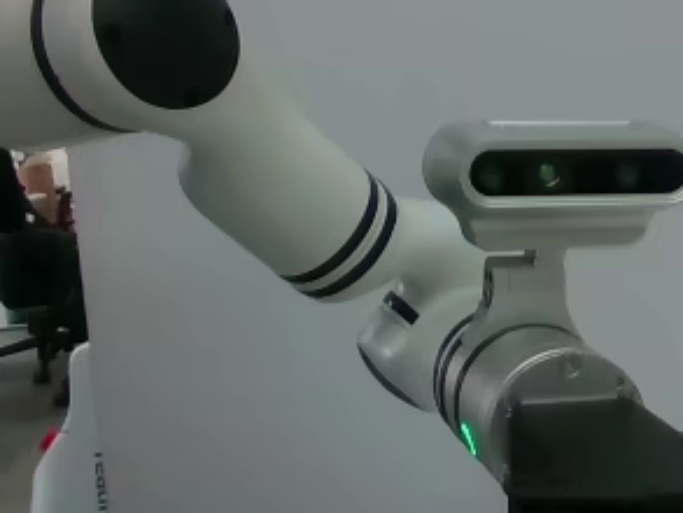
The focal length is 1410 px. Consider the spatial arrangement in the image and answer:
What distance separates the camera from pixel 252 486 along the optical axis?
2.726 ft

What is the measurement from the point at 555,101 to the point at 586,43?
0.121ft

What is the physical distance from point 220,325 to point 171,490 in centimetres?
10.2

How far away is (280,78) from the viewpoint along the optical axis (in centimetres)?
80.2

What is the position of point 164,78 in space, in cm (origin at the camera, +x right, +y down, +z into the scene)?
(-5.4, -5.5, 44.4)

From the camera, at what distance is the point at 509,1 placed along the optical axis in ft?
2.565

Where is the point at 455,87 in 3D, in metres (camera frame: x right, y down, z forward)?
(0.064, -0.096, 0.793)

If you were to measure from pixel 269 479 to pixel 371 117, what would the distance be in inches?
8.57

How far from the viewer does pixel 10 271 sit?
5174mm

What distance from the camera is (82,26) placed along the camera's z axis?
43.5cm

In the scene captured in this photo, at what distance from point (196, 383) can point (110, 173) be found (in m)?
0.129

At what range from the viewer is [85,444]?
198.7 centimetres

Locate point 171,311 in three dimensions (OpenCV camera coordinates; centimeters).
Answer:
(-9.6, 3.1, 81.9)

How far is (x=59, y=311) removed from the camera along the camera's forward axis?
16.918 feet

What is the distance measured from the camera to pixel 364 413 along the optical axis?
0.818 metres

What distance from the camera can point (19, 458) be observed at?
4080mm

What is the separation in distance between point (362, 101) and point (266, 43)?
6.2cm
